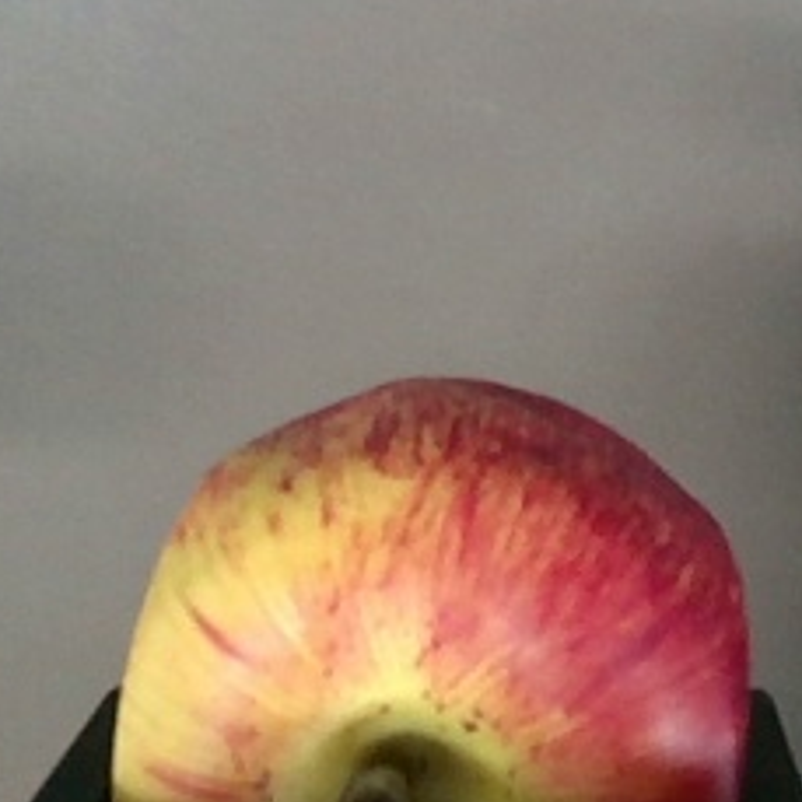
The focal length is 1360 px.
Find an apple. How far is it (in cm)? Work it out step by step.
Pixel: (432, 733)
Opposite edges: (121, 707), (740, 785)
Span in pixels = sqrt((740 - 121)^2 + (785 - 707)^2) = 624 px
Real span: about 6.0 cm
Depth = focal length * real span / span in pixels = 1360 * 6.0 / 624 = 13.1 cm
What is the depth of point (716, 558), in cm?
13.6
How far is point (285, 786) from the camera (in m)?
0.124
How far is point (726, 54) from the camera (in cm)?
34.5
